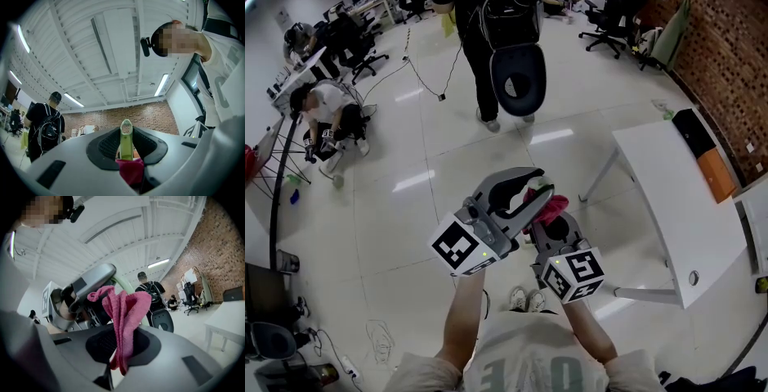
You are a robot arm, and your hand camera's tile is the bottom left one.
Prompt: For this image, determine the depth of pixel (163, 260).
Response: approximately 2.15 m

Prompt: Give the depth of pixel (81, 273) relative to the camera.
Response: approximately 2.10 m

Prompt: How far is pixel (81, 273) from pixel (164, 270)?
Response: approximately 5.44 m

